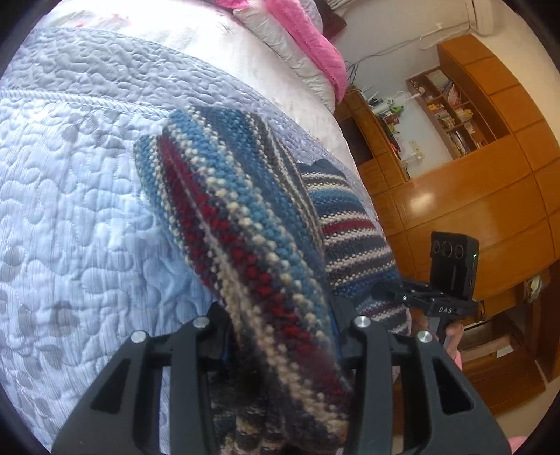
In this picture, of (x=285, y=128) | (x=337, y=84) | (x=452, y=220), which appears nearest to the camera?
(x=285, y=128)

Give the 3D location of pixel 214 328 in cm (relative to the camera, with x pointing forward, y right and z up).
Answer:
(7.8, -2.7, -4.0)

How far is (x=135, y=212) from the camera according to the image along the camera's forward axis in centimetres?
12.3

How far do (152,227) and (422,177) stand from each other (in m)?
1.874

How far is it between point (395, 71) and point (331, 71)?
172.5 cm

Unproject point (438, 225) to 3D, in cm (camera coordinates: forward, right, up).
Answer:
(135.4, 122.7, 4.2)

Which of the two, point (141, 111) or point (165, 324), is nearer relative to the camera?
point (165, 324)

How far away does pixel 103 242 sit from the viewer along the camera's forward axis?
0.330ft

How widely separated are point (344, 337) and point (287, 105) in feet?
1.477

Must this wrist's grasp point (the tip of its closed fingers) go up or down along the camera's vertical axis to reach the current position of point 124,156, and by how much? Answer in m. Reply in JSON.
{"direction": "up", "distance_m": 0.091}

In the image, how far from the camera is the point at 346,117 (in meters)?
1.931

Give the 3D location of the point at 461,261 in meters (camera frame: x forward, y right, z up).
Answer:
(0.202, 0.231, -0.039)

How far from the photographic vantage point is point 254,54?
1.356 feet

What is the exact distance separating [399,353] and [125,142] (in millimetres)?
213

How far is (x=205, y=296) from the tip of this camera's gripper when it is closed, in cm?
5.7

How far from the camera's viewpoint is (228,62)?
0.281 m

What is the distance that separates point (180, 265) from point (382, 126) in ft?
7.197

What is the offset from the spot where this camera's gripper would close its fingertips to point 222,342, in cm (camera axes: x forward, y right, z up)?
(-5.9, -2.2, -0.7)

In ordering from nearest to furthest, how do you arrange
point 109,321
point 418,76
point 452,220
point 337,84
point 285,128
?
point 109,321 < point 285,128 < point 337,84 < point 452,220 < point 418,76

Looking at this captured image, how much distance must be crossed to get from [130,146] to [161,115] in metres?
0.055

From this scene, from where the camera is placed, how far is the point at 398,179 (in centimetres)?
158.5

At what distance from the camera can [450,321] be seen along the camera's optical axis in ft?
0.668

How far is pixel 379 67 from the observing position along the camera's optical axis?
5.267 ft

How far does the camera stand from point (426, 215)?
142.4 centimetres

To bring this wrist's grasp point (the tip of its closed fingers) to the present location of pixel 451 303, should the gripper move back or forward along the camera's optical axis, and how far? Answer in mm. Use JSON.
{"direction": "forward", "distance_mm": 61}

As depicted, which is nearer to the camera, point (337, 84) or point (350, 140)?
point (337, 84)

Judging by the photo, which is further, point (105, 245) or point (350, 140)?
point (350, 140)
